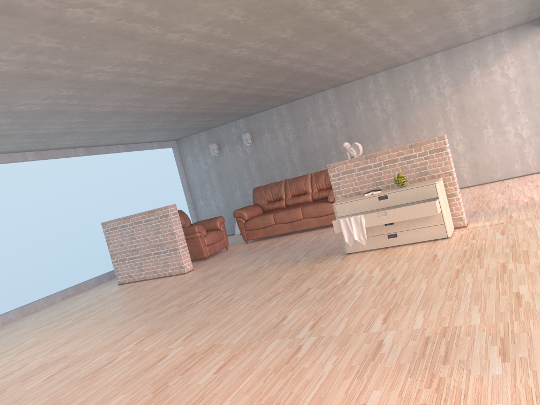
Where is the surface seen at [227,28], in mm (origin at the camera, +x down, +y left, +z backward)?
(-1552, 382, -4236)

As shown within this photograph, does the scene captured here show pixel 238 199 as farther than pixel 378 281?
Yes

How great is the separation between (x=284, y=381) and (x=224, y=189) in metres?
8.46

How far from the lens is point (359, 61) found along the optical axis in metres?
7.39

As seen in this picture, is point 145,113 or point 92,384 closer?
point 92,384

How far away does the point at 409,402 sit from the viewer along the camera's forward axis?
206cm

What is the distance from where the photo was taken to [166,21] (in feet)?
12.2

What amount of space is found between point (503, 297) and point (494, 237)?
172 cm

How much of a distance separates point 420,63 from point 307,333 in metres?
6.85

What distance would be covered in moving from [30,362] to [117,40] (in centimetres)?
298

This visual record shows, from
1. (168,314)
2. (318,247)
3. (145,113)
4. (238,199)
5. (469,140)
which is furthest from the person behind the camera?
(238,199)

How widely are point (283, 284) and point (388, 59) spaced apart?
476cm

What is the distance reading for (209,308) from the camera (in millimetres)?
4634

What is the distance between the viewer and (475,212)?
238 inches

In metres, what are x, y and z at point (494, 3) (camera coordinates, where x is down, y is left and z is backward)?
(-2.46, -2.77, -5.89)

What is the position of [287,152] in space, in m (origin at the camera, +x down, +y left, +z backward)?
(-1.05, -0.36, -10.06)

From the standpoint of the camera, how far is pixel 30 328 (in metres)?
6.03

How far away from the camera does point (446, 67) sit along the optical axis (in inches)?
333

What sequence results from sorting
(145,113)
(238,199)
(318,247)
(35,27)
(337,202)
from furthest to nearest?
(238,199) → (145,113) → (318,247) → (337,202) → (35,27)

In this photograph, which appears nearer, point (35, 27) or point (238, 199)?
point (35, 27)

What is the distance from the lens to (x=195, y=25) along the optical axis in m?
3.97

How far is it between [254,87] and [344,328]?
489cm

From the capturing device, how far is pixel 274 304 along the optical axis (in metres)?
4.18
